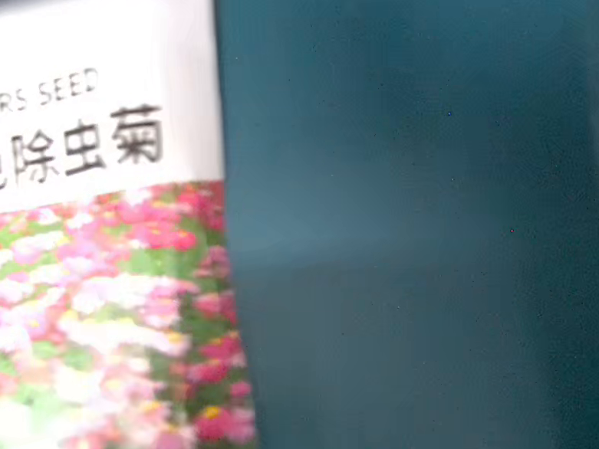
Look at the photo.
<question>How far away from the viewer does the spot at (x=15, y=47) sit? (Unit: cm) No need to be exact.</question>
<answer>9 cm.</answer>
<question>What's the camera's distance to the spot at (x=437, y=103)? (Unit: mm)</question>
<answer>102 mm.</answer>
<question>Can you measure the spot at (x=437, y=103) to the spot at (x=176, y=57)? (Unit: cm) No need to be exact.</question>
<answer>5 cm.</answer>
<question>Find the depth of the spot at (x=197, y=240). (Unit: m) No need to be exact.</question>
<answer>0.09 m.</answer>
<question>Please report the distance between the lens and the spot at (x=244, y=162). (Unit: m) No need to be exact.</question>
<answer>0.09 m.</answer>
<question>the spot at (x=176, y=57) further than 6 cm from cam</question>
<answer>Yes.</answer>
